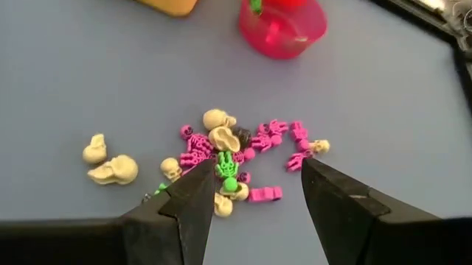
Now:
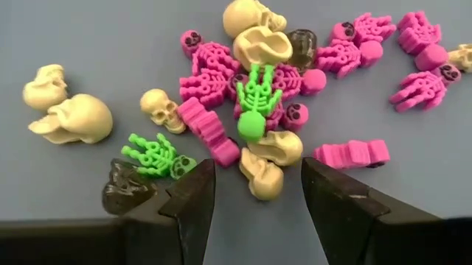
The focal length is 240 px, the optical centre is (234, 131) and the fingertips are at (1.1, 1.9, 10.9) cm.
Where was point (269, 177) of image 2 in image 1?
[227, 205]
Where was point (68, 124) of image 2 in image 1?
[120, 173]
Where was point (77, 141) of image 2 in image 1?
[114, 183]
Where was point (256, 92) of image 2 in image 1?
[227, 167]
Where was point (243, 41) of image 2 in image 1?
[215, 135]
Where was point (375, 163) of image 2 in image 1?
[275, 198]
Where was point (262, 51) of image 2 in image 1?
[225, 145]
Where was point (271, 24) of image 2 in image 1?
[228, 124]
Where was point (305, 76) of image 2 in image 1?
[245, 153]
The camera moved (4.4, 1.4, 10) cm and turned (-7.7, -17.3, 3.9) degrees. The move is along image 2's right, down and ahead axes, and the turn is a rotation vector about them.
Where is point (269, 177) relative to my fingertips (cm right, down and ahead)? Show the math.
Same point in image 1: (227, 205)
Lens distortion: small
Corrected for the turn = (227, 205) rotated by (7.7, 17.3, -3.9) degrees = (304, 171)
Parallax in x = 304 - 269 = 35 px
Pixels from centre = 304 - 234 = 70 px
Depth = (focal length * move right - pixels from centre * move ahead) / parallax = (240 * 4.4 - 70 * 10) / 35 = (1056 - 700) / 35 = 356 / 35 = 10.2 cm
Right of the camera = (x - centre x) * depth / focal length = (269 - 234) * 10.2 / 240 = 1.5 cm
Down from the camera = (y - centre y) * depth / focal length = (177 - 131) * 10.2 / 240 = 2.0 cm
From the fingertips = (right, down, depth) - fingertips = (1.5, 2.0, 10.2) - (1.1, 1.9, 10.9) = (0.4, 0.1, -0.7) cm
Between the fingers? yes
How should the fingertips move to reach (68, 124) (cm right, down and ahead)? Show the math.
Same point in image 1: (120, 173)
Lens distortion: small
Corrected for the turn = (120, 173) rotated by (7.7, 17.3, -3.9) degrees = (203, 142)
Parallax in x = 203 - 68 = 135 px
Pixels from centre = 203 - 234 = -31 px
Depth = (focal length * move right - pixels from centre * move ahead) / parallax = (240 * 4.4 - (-31) * 10) / 135 = (1056 - (-310)) / 135 = 1366 / 135 = 10.1 cm
Right of the camera = (x - centre x) * depth / focal length = (68 - 234) * 10.1 / 240 = -7.0 cm
Down from the camera = (y - centre y) * depth / focal length = (124 - 131) * 10.1 / 240 = -0.3 cm
From the fingertips = (right, down, depth) - fingertips = (-7.0, -0.3, 10.1) - (1.1, 1.9, 10.9) = (-8.1, -2.2, -0.8) cm
Between the fingers? no
